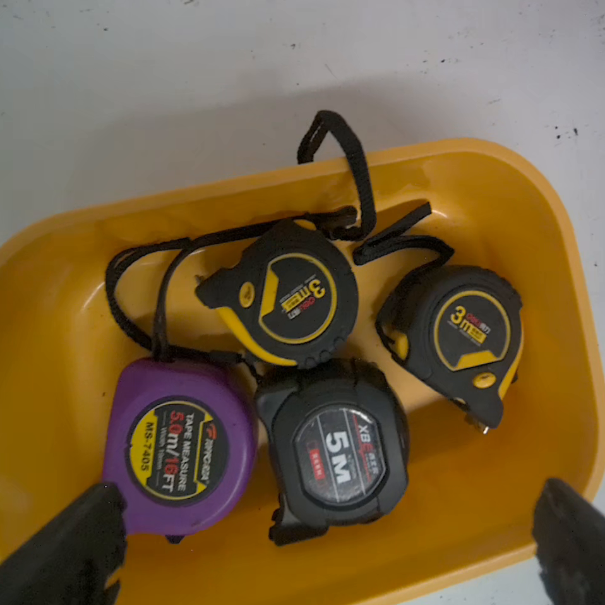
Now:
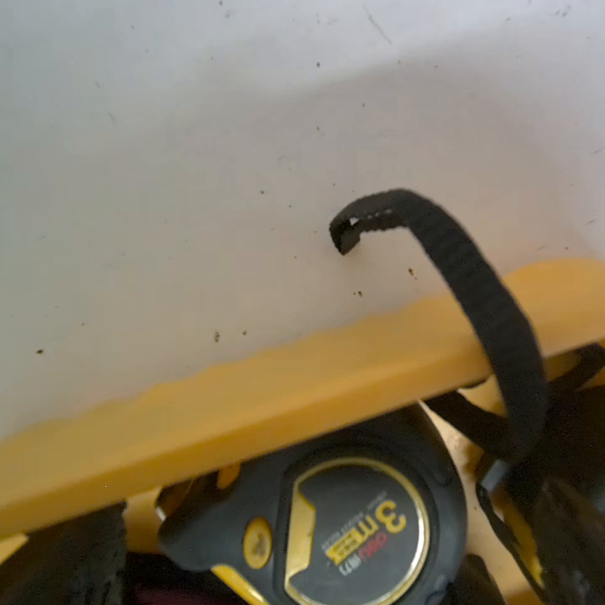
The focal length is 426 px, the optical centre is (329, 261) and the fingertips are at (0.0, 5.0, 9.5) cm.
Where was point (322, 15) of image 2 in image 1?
[301, 61]
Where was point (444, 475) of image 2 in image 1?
[346, 269]
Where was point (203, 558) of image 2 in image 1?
[217, 298]
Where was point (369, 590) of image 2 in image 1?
[302, 329]
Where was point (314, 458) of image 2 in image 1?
[280, 251]
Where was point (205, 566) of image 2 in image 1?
[217, 305]
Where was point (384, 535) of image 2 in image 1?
[313, 298]
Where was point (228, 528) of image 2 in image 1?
[233, 284]
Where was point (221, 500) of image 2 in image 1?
[230, 269]
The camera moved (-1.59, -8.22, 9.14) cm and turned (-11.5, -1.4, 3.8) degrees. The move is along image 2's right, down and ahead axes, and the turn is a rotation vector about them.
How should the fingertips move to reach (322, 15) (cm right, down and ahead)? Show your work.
Match in image 1: (301, 61)
Lens distortion: small, but non-square pixels can throw off triangulation
Estimated depth ~ 11.6 cm
Right of the camera ~ -0.2 cm
Down from the camera ~ -6.3 cm
Offset = (right, down, depth) - fingertips = (-0.2, -6.3, 11.6) - (0.0, 5.0, 9.5) = (-0.2, -11.3, 2.1) cm
Would the fingertips close on that exact spot? no
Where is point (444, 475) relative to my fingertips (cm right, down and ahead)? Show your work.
Match in image 1: (346, 269)
Lens distortion: small
Without the rotation = (346, 269) rotated by (11.5, 1.4, -3.8) degrees = (354, 181)
Shift in y = 181 - 475 = -294 px
Pixels from centre = 181 - 261 = -80 px
Depth = (focal length * move down - pixels from centre * move ahead) / shift = (426 * (-8.22) - (-80) * 9.14) / (-294) = (-3501.72 - (-731.2)) / (-294) = -2770.52 / (-294) = 9.4 cm
Right of the camera ~ 2.6 cm
Down from the camera ~ 4.5 cm
Offset = (right, down, depth) - fingertips = (2.6, 4.5, 9.4) - (0.0, 5.0, 9.5) = (2.6, -0.5, -0.1) cm
Would the fingertips close on that exact spot? maybe
